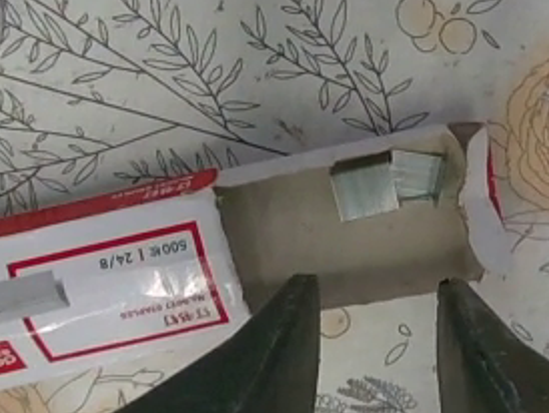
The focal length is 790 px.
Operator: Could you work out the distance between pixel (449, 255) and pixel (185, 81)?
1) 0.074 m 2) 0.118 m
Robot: 1) 0.074 m
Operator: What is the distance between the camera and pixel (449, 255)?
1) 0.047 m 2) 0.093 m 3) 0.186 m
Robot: 3) 0.186 m
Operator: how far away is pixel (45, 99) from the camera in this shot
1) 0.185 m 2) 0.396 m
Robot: 1) 0.185 m
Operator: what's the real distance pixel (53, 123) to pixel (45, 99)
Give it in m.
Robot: 0.006 m
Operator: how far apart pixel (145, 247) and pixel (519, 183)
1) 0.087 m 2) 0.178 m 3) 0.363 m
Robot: 1) 0.087 m
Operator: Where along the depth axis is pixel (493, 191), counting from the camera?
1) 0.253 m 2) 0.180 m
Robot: 2) 0.180 m
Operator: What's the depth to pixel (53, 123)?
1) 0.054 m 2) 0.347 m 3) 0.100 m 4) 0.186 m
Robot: 4) 0.186 m
